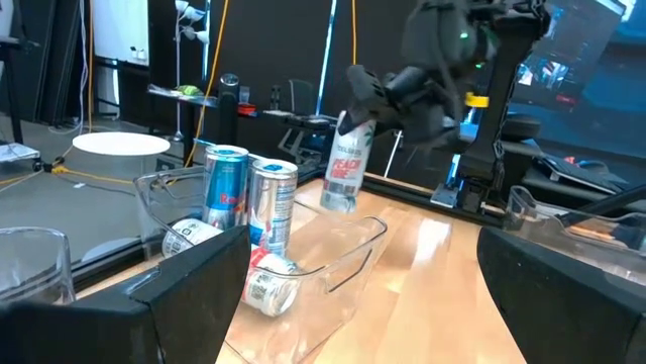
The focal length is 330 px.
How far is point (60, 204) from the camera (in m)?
2.18
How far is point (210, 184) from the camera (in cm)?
39.5
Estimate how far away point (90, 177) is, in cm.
266.3
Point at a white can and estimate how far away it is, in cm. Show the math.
Position in the image: (353, 145)
Edges: (336, 211), (355, 128)
Apparent size = sqrt((355 - 336)**2 + (211 - 128)**2) = 85 px
Actual size ~ 12.8 cm
Depth = focal length * actual size / apparent size = 330 * 12.8 / 85 = 49.7 cm
